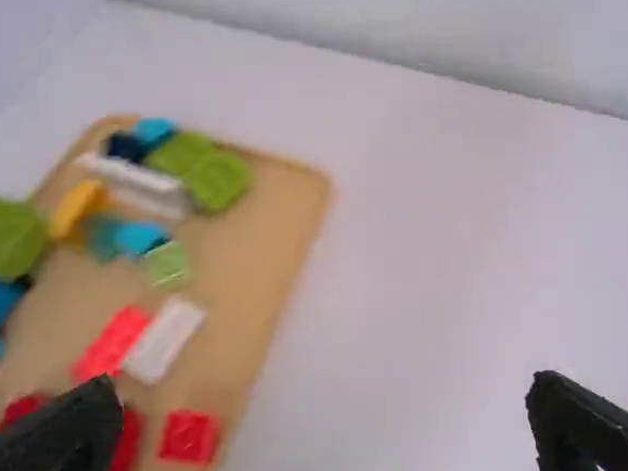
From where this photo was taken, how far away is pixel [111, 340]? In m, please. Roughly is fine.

0.33m.

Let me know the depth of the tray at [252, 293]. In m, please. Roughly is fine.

0.36m.

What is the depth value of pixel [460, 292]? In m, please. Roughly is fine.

0.36m.

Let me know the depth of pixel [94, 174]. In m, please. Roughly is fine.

0.40m.

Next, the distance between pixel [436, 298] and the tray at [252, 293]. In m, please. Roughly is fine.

0.16m.

